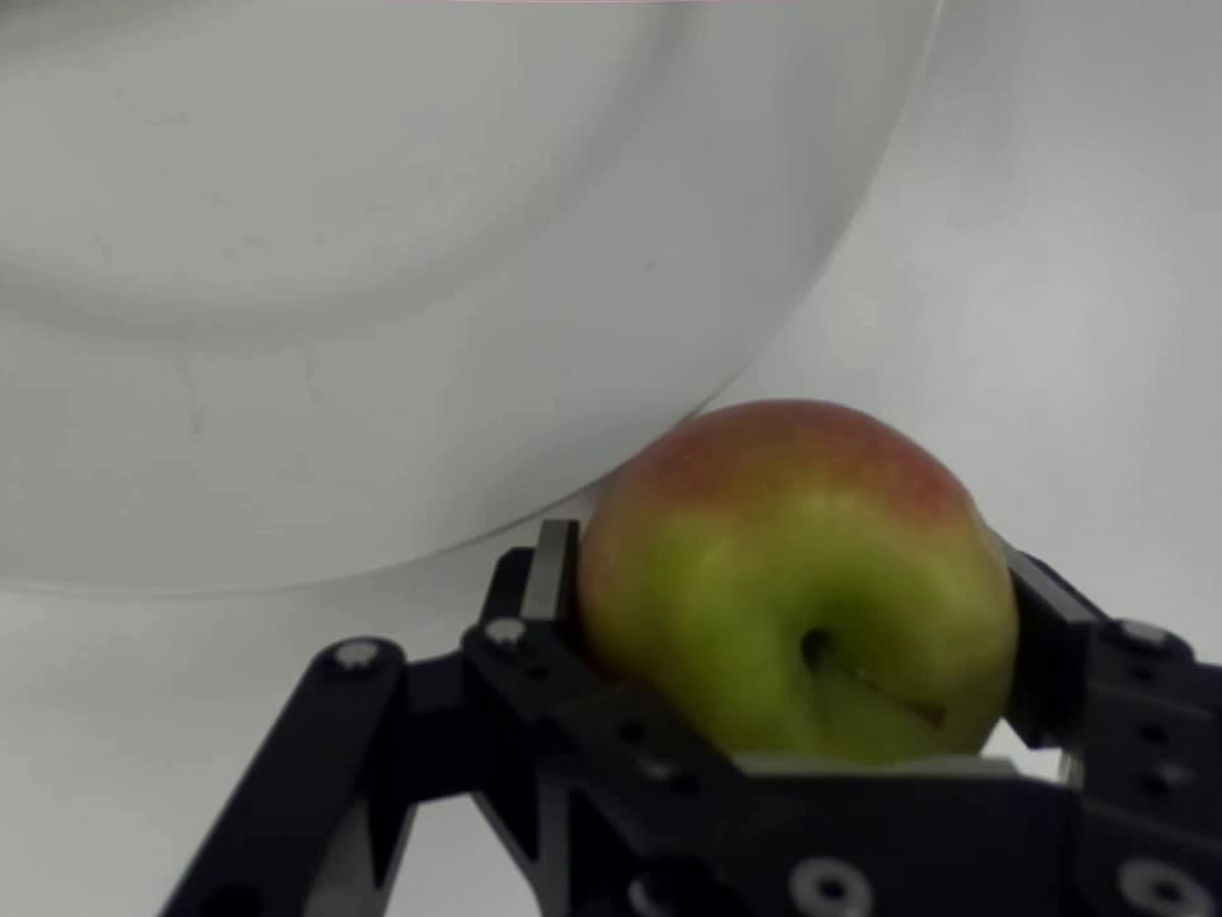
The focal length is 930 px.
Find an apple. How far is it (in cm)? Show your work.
Location: (784, 578)
Opposite edges: (581, 561), (1013, 598)
Size in pixels = √((1013 − 581)² + (598 − 561)²) = 434 px
Actual size ≈ 6.2 cm
Depth = focal length × actual size / size in pixels = 930 × 6.2 / 434 = 13.3 cm
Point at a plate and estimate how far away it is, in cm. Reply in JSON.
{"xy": [205, 473], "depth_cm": 17.5}
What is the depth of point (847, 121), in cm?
19.3
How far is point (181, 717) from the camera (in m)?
0.183
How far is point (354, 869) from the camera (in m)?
0.091
